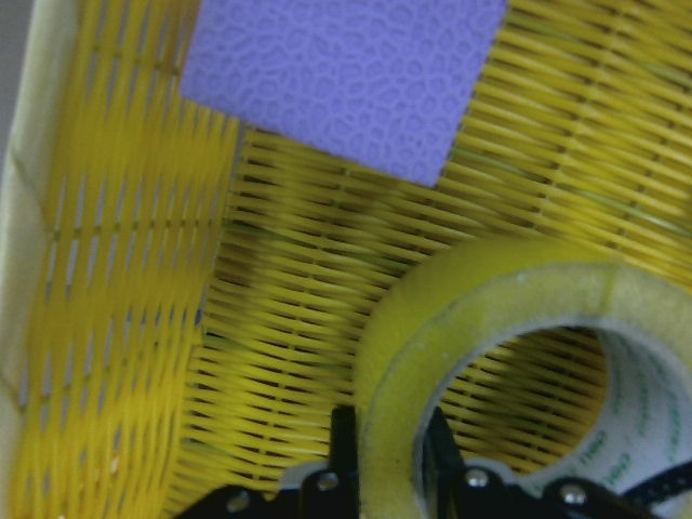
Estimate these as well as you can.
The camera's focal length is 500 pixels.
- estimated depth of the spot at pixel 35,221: 12 centimetres
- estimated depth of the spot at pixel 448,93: 11 centimetres
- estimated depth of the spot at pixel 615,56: 16 centimetres
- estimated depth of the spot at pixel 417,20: 10 centimetres
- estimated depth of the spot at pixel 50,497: 15 centimetres
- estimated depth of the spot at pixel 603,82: 16 centimetres
